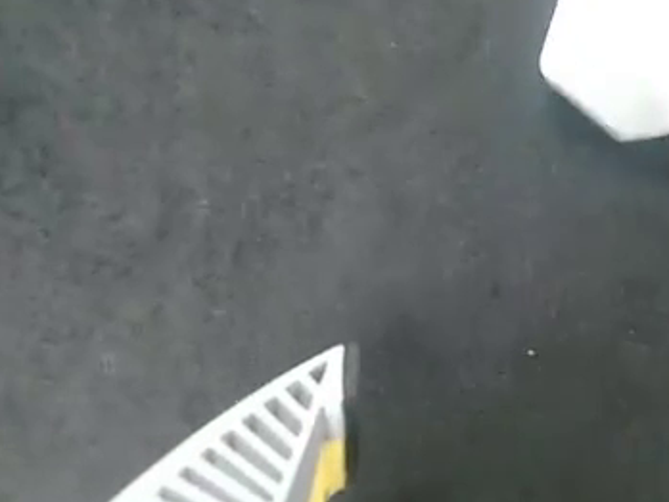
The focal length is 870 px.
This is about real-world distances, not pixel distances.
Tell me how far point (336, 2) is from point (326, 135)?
28mm

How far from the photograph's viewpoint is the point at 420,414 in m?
0.16

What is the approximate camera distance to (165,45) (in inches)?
6.57

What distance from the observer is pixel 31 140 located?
16.0 centimetres

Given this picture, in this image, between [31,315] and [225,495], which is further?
[31,315]

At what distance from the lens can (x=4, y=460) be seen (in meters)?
0.15

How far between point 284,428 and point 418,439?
0.05 meters

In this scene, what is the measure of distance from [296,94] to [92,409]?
0.223 ft

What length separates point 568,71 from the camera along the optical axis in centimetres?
16.3

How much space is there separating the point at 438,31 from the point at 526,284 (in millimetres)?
54

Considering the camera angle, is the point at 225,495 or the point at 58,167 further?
the point at 58,167

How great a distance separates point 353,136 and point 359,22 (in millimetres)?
24

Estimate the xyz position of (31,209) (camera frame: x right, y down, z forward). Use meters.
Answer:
(-0.053, -0.007, 0.158)

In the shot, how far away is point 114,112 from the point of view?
0.535 feet

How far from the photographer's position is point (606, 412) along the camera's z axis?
16.5cm

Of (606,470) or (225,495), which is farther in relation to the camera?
(606,470)

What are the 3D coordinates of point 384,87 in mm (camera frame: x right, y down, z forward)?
(10, -32, 171)

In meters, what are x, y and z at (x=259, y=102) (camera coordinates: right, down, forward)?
(-0.014, -0.028, 0.167)

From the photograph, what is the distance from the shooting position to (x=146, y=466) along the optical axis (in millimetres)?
153

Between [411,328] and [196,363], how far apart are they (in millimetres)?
40

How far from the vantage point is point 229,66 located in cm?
16.8
